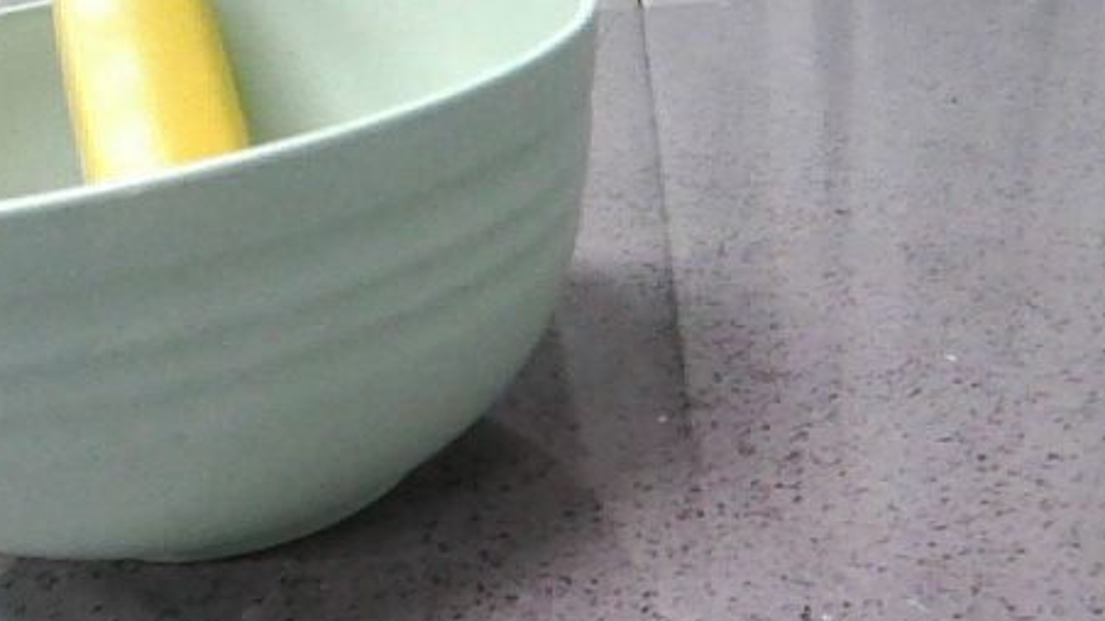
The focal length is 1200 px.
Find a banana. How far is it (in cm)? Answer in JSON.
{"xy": [143, 55], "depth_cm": 29.0}
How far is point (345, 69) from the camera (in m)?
0.34
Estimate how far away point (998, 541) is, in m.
0.24
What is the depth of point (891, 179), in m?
0.43
